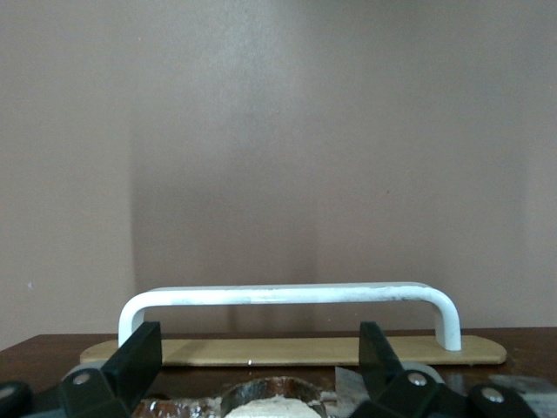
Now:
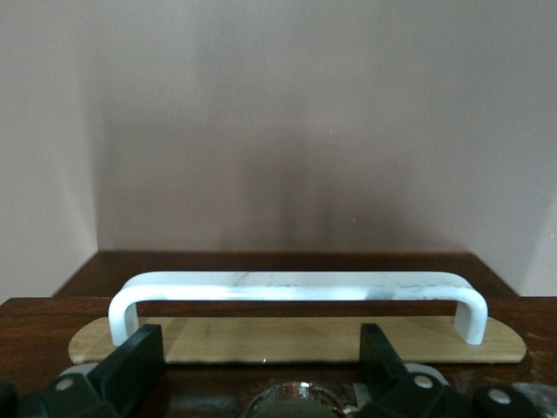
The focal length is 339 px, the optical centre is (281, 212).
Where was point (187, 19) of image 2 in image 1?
[210, 238]
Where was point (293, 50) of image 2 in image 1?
[293, 256]
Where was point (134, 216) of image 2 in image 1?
hidden
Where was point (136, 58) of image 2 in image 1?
[170, 267]
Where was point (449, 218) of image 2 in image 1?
hidden
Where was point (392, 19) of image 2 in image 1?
[369, 230]
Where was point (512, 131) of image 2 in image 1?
[494, 312]
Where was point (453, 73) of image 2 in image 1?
[428, 267]
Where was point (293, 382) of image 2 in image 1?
moved
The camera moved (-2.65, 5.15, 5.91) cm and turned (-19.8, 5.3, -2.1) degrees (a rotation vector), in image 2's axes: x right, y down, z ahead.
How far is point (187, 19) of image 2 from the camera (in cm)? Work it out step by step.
Same point in image 1: (210, 238)
Lens distortion: small
Corrected for the turn = (210, 238) rotated by (19.8, -5.3, 2.1) degrees = (174, 114)
Shift in y = 114 − 19 = 95 px
Pixels from centre = 114 − 212 = -98 px
Depth = (focal length × move down − pixels from centre × move ahead) / shift = (339 × 5.15 − (-98) × 5.91) / 95 = (1745.85 − (-579.18)) / 95 = 2325.03 / 95 = 24.5 cm
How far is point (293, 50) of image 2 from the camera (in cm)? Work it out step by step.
Same point in image 1: (293, 256)
Lens distortion: small
Corrected for the turn = (293, 256) rotated by (19.8, -5.3, 2.1) degrees = (262, 137)
Shift in y = 137 − 50 = 87 px
Pixels from centre = 137 − 212 = -75 px
Depth = (focal length × move down − pixels from centre × move ahead) / shift = (339 × 5.15 − (-75) × 5.91) / 87 = (1745.85 − (-443.25)) / 87 = 2189.1 / 87 = 25.2 cm
